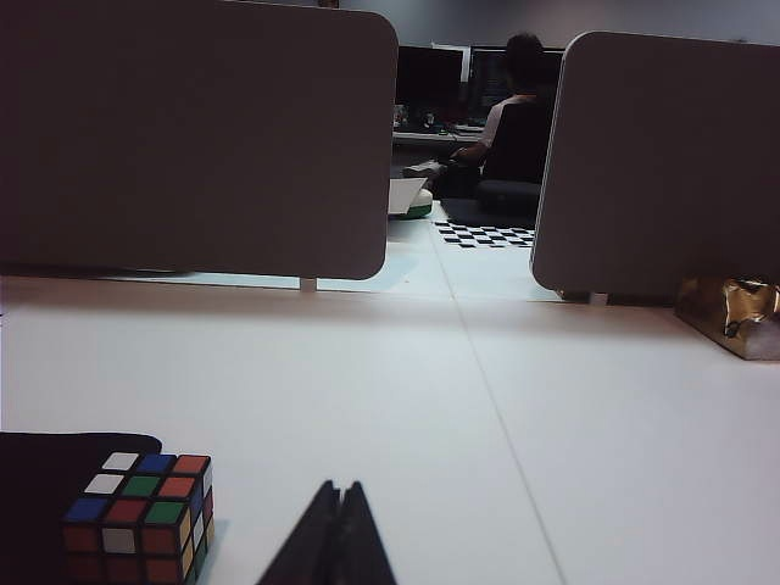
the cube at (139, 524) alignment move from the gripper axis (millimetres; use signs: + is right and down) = (-118, 155)
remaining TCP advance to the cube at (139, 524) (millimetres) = 106
